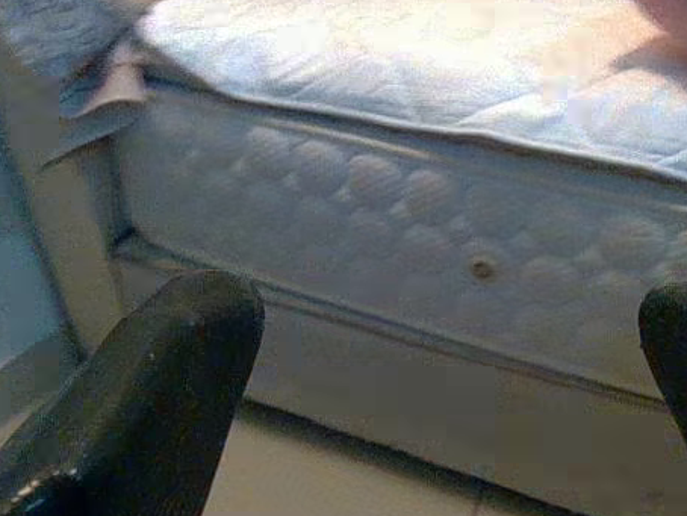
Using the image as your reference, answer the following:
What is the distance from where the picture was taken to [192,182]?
30.60 inches

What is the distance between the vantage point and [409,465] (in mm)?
867

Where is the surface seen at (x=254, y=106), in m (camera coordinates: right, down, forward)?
(-0.096, -0.167, 0.690)

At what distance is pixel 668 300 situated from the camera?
0.301ft

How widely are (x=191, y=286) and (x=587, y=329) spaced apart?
57.5cm

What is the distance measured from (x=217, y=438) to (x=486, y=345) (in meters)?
0.626

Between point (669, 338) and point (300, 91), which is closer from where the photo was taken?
point (669, 338)

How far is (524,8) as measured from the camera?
773 millimetres

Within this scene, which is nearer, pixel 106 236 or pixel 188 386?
pixel 188 386

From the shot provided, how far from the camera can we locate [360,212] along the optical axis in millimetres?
681

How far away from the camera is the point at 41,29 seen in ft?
2.230

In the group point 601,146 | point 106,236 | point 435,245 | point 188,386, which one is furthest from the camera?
point 106,236

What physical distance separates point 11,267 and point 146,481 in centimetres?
98.2

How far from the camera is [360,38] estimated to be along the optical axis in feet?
2.216

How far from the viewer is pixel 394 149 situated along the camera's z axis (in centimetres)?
63.0

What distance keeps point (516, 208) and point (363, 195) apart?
0.168 meters

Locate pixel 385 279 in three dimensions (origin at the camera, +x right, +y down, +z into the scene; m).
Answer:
(0.049, 0.024, 0.709)

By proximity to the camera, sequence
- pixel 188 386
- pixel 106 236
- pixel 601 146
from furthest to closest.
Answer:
1. pixel 106 236
2. pixel 601 146
3. pixel 188 386

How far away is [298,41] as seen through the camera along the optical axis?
2.261 feet

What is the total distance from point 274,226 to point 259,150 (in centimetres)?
9.4

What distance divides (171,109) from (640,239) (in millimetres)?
536

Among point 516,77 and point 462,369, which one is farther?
point 462,369

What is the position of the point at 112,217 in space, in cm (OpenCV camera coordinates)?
(-31.5, -5.7, 88.1)
